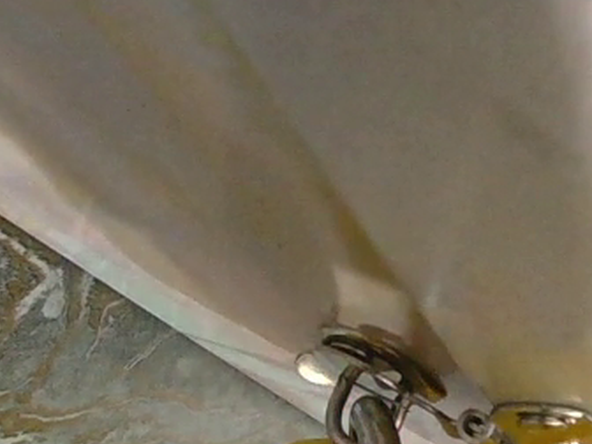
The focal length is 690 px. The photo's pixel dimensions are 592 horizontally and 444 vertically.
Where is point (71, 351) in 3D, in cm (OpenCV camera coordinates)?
(-3.6, 2.1, 11.7)

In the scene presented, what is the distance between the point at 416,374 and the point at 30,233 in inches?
2.40

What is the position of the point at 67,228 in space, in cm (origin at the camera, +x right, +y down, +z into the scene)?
(-3.4, 0.1, 10.7)

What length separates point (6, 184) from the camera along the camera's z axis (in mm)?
98

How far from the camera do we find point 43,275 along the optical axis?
4.36 inches

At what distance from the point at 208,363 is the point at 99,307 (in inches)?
1.23

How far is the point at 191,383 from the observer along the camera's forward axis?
0.459ft

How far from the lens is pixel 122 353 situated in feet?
0.41

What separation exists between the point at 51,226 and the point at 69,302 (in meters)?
0.01

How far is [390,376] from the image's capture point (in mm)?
84

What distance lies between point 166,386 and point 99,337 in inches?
0.79

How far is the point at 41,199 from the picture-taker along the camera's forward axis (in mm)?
102

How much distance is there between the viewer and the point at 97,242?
111 millimetres

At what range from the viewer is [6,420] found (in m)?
0.11

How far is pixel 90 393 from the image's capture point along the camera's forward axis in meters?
0.12

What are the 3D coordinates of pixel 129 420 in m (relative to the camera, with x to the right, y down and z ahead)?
(-0.030, 0.036, 0.128)
